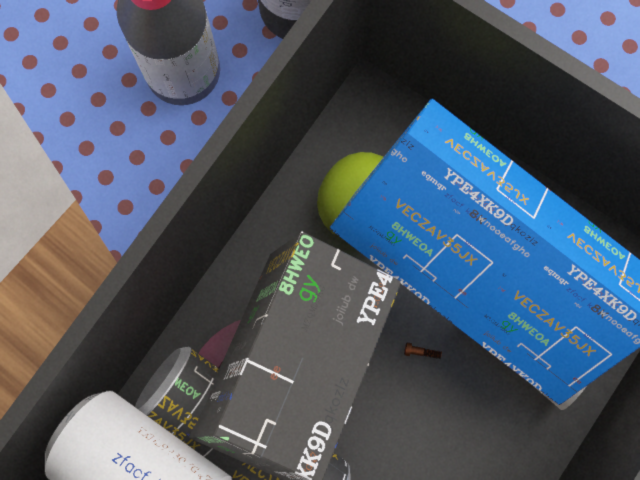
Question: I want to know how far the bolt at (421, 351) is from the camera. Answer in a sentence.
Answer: It's roughly 28.0 in from the lens.

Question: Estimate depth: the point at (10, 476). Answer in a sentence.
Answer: The camera is 23.3 in from the point at (10, 476).

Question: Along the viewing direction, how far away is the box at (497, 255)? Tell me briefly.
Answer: Somewhere near 22.8 in.

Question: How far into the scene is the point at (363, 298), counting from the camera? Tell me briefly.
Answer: 22.9 in or so.

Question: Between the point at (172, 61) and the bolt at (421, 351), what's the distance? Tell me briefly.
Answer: Roughly 10.1 in.

